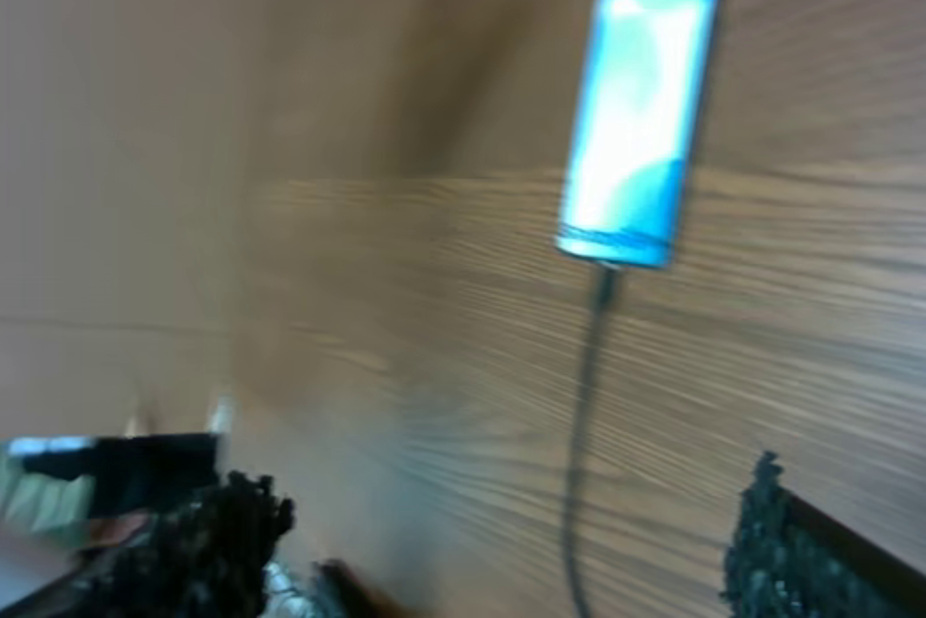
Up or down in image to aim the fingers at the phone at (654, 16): Up
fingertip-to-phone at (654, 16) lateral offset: Right by 3.0 inches
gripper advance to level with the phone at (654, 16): 10.8 inches
